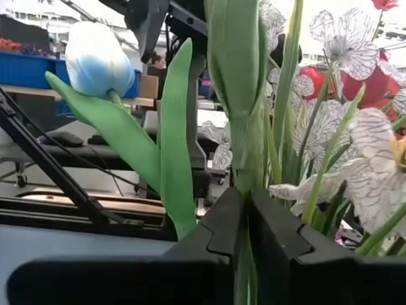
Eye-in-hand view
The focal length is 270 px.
### Along the approach direction, how far must the gripper still advance to reach the green stem at (236, 127)?
0.014 m

### How do I reposition the tool tip sideways and up or down so it's aimed at the green stem at (236, 127)?
left by 0.003 m, up by 0.026 m

